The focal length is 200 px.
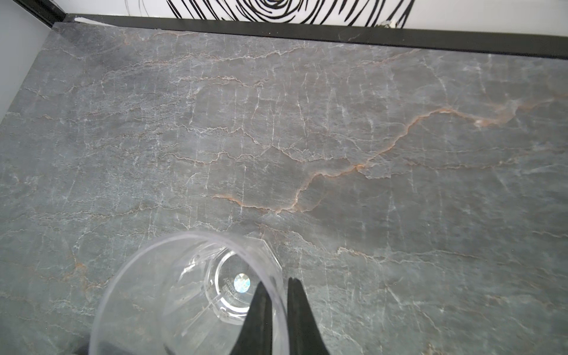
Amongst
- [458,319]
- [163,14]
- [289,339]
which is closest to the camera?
[289,339]

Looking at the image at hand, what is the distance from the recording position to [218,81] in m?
0.226

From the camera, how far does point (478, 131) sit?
6.15 inches

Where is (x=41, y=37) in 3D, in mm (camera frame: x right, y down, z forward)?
(-434, -241, 366)

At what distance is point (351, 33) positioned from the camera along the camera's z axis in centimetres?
21.6

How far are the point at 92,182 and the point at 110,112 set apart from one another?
0.085 m

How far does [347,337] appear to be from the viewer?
0.477ft

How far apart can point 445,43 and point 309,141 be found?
0.154m

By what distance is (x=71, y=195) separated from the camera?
0.780ft

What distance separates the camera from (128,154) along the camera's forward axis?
23.2 cm

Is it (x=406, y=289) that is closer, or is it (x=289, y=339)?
(x=289, y=339)

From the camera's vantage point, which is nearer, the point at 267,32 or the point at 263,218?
the point at 263,218

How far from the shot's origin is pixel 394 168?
0.538 ft

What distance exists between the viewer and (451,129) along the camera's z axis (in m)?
0.161

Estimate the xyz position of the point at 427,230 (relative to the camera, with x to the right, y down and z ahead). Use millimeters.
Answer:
(113, 38, 149)

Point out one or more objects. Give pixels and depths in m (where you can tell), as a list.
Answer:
- tabletop (368, 154): 0.171 m
- clear glass (184, 295)

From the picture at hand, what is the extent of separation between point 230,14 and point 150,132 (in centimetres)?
18.1

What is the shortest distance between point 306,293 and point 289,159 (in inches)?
4.18
